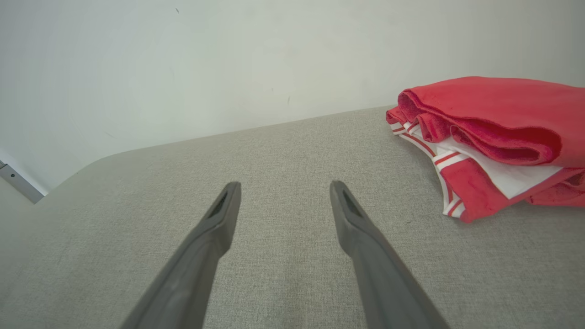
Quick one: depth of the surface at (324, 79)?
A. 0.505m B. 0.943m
A
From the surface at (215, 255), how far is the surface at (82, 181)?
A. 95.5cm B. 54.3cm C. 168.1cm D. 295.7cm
B
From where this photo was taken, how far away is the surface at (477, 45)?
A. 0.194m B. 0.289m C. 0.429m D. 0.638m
C
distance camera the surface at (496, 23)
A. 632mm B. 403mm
B
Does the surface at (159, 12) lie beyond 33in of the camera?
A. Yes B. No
B
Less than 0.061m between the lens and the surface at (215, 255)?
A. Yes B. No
B
